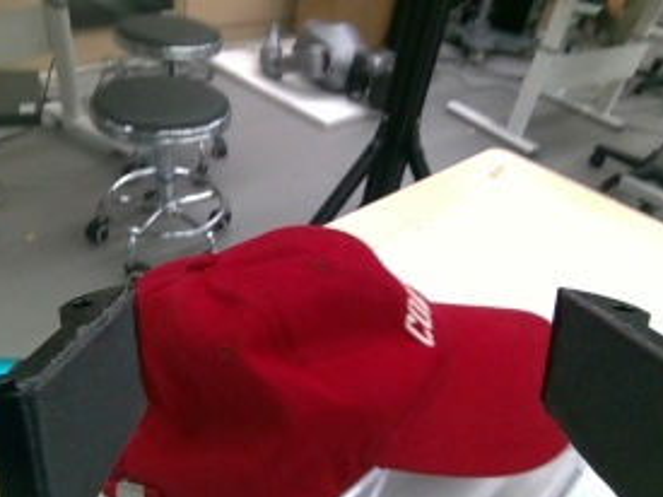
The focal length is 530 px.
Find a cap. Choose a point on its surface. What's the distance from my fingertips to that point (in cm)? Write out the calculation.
Where the fingertips would meet: pixel (336, 324), depth ≈ 11.4 cm
Cap: pixel (321, 379), depth ≈ 22.4 cm
Ahead = object depth − fingertip depth = 22.4 − 11.4 = 11.0 cm
Right of the fingertips ≈ 0.3 cm
Down from the fingertips ≈ 3.1 cm
Straight-line distance = √(ahead² + right² + down²) = √(11.0² + 0.3² + 3.1²) = 11.4 cm
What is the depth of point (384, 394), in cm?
23.3
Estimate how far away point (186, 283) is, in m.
0.244
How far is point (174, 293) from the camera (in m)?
0.238
